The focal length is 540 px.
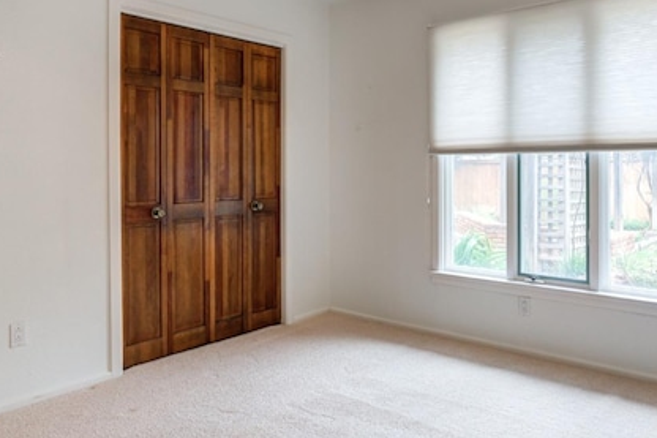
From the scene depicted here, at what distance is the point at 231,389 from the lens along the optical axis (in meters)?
3.07

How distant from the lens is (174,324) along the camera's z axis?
3.65 meters

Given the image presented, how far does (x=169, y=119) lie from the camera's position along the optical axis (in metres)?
3.49

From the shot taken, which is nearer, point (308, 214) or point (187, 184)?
point (187, 184)

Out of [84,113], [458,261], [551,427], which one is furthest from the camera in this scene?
[458,261]

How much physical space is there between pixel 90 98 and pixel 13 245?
894 millimetres

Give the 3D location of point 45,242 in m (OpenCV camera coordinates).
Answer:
(-1.52, 0.12, 2.99)

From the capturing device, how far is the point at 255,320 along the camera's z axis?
13.7ft

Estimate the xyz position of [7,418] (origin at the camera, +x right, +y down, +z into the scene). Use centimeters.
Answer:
(-157, 97, 280)

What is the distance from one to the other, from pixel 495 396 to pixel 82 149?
2.65 metres

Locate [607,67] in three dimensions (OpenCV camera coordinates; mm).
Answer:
(1614, -877, 2968)

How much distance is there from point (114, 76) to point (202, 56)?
2.21 feet

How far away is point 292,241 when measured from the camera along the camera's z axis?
4.37 meters

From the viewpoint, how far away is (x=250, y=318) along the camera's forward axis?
4154 mm

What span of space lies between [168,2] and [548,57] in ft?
7.96

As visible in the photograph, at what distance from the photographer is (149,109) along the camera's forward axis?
339cm

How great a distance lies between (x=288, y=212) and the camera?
432 cm

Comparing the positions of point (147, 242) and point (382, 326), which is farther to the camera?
point (382, 326)

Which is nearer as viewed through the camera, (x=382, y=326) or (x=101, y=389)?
(x=101, y=389)

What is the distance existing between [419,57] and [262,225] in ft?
5.71

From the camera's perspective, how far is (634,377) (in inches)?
120

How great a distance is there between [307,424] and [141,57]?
235 centimetres

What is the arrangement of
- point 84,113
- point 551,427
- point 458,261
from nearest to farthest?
point 551,427, point 84,113, point 458,261
